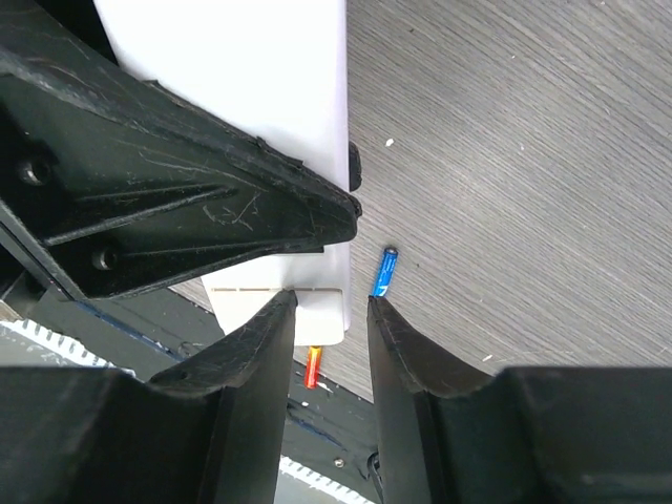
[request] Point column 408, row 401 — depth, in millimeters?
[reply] 65 millimeters
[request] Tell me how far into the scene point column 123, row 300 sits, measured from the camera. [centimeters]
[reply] 33.9 centimeters
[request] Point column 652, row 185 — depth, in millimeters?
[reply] 254 millimeters
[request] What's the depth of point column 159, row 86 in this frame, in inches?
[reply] 3.7 inches
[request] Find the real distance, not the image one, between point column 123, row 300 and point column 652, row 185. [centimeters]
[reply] 39.3 centimeters
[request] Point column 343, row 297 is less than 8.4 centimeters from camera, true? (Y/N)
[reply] N
